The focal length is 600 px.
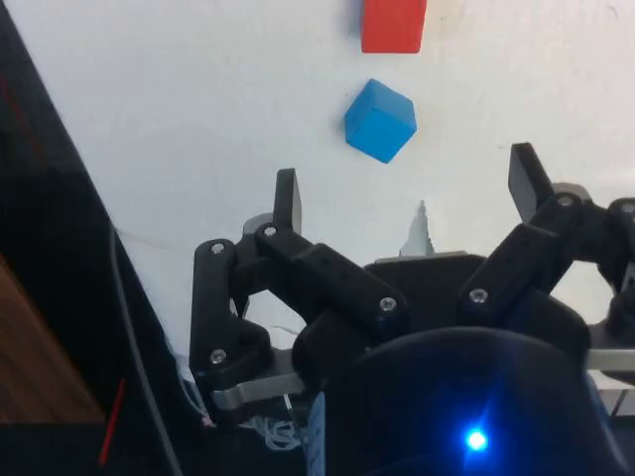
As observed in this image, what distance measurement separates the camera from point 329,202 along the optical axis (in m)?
0.703

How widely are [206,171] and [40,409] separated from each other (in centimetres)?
72.6

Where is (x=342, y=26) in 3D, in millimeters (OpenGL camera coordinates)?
(21, 200, -545)

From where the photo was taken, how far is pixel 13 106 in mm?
1324

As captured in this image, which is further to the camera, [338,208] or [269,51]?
[338,208]

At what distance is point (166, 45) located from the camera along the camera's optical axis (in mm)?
564

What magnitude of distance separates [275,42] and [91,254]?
3.906 feet

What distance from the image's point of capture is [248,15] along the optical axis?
54.1 cm

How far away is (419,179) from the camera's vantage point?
2.210 ft

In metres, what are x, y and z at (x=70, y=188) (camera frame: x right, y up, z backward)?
(-0.599, 0.144, -1.465)

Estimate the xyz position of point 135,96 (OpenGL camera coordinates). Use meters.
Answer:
(-0.183, 0.152, -0.605)

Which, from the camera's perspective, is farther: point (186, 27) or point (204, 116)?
point (204, 116)

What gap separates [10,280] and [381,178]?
0.569 meters

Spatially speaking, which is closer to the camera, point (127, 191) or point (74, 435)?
point (127, 191)

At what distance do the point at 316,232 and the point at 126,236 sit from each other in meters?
0.236

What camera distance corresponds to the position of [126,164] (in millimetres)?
669

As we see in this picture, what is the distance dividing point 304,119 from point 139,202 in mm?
230

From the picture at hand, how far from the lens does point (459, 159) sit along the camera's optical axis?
65.1cm

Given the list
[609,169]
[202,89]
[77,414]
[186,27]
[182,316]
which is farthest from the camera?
[77,414]

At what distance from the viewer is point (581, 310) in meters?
0.833

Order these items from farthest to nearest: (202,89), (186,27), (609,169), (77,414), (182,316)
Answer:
(77,414) → (182,316) → (609,169) → (202,89) → (186,27)

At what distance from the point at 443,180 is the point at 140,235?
373mm

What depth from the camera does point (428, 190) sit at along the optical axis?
2.249 feet
